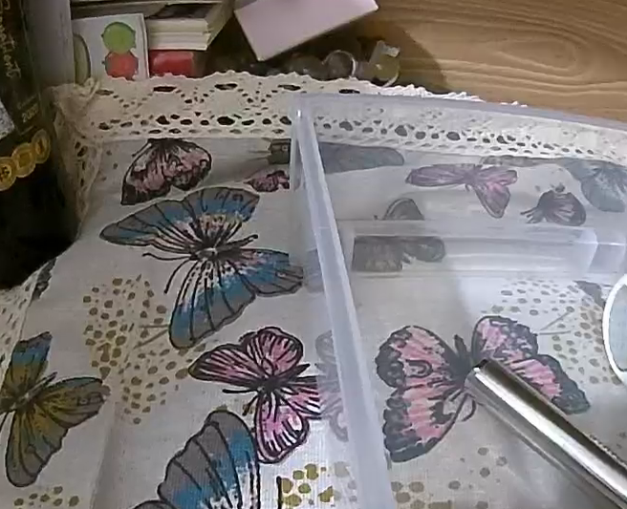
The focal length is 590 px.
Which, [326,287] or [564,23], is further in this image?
[564,23]

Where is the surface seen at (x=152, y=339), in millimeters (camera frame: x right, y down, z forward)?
(-62, 30, 217)

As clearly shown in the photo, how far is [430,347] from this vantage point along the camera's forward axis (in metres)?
0.21

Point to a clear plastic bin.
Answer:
(356, 345)

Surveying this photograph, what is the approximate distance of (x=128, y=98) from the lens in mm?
286

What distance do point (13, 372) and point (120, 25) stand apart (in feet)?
0.55

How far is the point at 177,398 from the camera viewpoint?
0.639 feet

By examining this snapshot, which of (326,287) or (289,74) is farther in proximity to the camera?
(289,74)

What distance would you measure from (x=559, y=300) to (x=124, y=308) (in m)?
0.18

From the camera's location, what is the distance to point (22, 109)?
22.6 centimetres

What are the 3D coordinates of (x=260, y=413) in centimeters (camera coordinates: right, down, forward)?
(-1.8, 5.2, 18.9)

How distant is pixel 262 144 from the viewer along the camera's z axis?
302 mm

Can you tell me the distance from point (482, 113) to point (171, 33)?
159mm

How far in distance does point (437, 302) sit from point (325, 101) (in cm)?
9.2

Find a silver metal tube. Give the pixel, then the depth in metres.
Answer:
[587,469], 0.161 metres

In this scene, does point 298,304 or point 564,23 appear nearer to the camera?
point 298,304

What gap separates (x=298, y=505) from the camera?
16.3 centimetres

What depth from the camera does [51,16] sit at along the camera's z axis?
0.24m

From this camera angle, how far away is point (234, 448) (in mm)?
178
